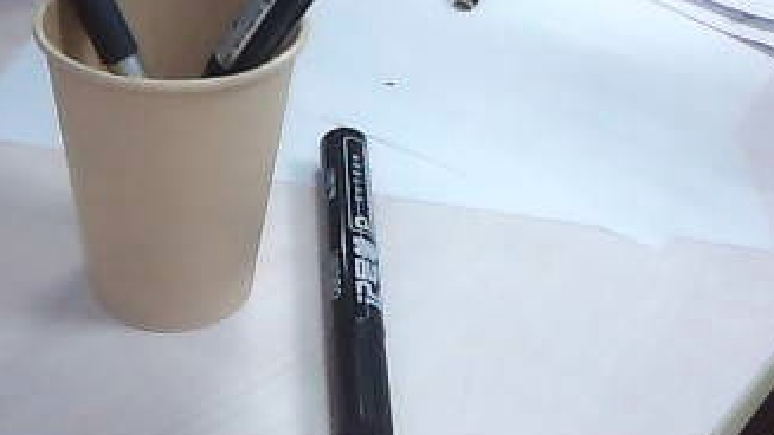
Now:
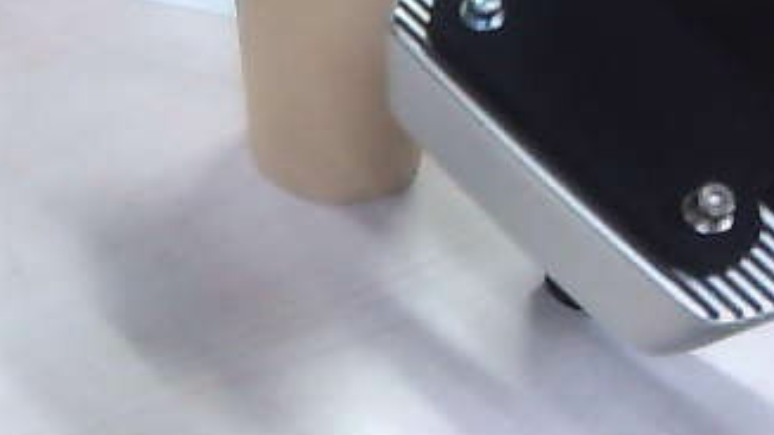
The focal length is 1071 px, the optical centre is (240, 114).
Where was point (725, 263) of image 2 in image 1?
moved
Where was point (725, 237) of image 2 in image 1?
moved
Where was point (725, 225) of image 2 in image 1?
moved
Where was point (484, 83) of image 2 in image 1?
moved
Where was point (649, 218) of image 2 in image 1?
moved
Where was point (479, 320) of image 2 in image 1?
out of view
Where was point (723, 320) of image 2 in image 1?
moved
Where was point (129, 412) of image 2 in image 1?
out of view
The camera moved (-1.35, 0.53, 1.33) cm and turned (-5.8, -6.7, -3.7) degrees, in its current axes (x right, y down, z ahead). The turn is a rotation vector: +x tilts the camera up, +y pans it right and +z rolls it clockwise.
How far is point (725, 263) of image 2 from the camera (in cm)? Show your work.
In image 1: it moved, so can't triangulate
Depth ≈ 15.0 cm
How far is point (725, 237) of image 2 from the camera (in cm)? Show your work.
In image 1: it moved, so can't triangulate
Depth ≈ 15.2 cm
